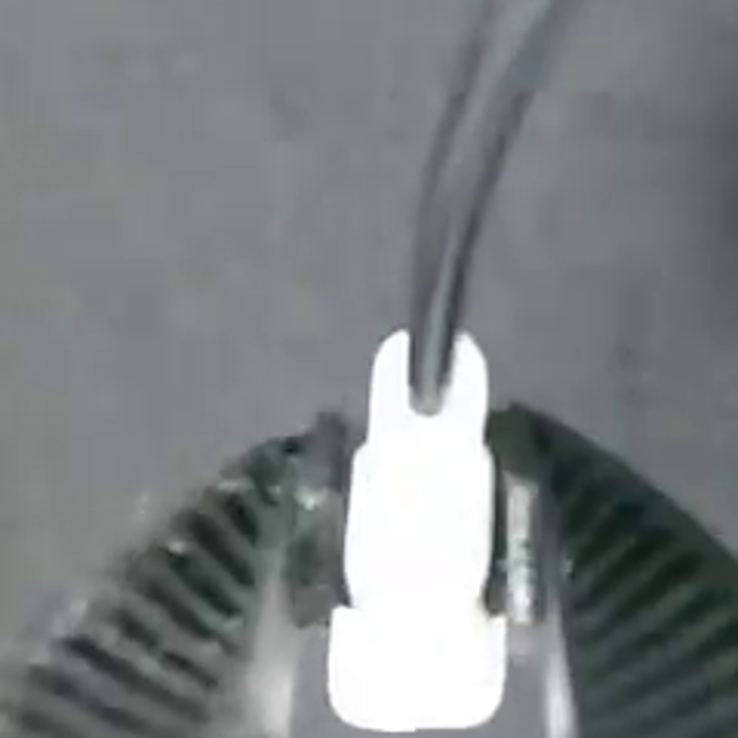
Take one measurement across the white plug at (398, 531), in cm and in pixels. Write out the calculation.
Actual size ≈ 1.3 cm
Opposite edges: (345, 531), (493, 531)
Size in pixels = 493 - 345 = 148 px
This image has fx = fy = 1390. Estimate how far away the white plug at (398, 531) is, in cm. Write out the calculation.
Depth = focal length · actual size / size in pixels = 1390 · 1.3 / 148 = 12.2 cm
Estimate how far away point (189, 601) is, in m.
0.104
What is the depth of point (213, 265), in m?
0.181
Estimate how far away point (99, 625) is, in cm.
10.1
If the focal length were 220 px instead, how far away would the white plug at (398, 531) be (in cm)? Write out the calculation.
Depth = focal length · actual size / size in pixels = 220 · 1.3 / 148 = 1.9 cm
